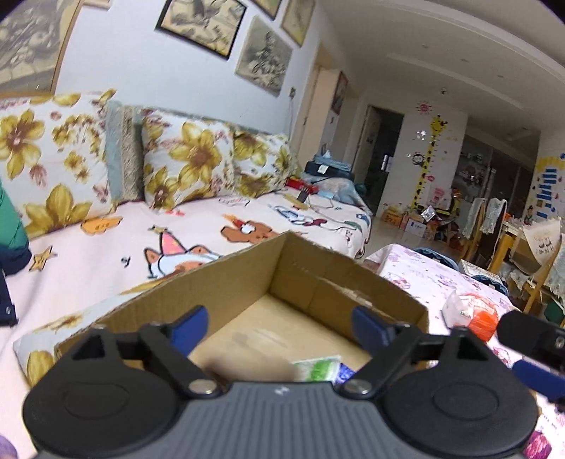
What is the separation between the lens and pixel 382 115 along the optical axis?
12.462 feet

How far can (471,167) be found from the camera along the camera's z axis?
3.489 meters

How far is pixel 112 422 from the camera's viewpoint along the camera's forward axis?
40 millimetres

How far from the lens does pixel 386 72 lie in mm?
2709

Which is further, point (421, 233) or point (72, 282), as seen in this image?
point (421, 233)

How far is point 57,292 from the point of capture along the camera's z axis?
0.317 meters

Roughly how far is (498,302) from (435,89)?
3.262 metres

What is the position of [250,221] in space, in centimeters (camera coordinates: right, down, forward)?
(-11.1, -9.6, 95.4)

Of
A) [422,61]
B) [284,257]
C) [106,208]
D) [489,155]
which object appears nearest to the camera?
[284,257]

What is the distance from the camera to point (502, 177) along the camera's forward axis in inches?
129.16

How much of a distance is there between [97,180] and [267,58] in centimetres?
132.5

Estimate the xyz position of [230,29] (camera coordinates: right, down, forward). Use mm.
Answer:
(-253, -1099, 973)

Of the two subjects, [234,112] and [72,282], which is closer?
[72,282]

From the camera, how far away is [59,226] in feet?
1.501

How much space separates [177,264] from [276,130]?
1.550 m

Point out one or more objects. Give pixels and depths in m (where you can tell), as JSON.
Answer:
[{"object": "open cardboard box", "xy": [311, 278], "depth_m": 0.312}, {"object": "sofa", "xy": [198, 232], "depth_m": 0.743}, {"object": "green-and-white cloth", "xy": [319, 369]}]

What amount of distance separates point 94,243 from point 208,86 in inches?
38.69

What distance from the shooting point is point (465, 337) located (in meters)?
0.075
